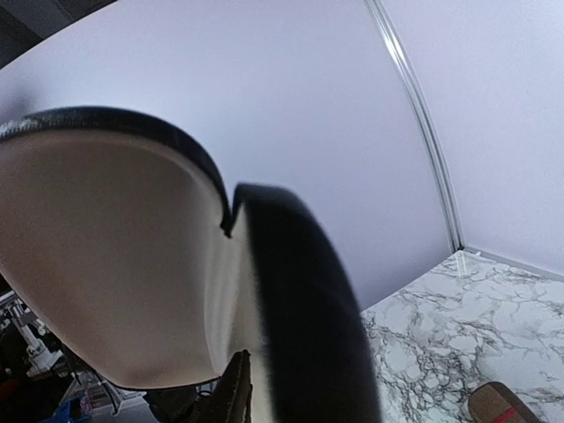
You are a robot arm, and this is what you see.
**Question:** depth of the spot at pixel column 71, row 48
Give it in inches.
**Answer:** 21.4 inches

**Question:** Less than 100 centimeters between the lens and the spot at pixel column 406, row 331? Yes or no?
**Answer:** yes

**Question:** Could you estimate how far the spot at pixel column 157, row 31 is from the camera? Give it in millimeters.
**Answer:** 581 millimeters

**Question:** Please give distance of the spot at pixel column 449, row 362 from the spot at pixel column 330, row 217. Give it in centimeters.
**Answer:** 40.9 centimeters

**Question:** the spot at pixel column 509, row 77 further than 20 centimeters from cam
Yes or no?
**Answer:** yes

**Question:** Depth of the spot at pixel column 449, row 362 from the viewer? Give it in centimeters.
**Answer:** 40.6 centimeters

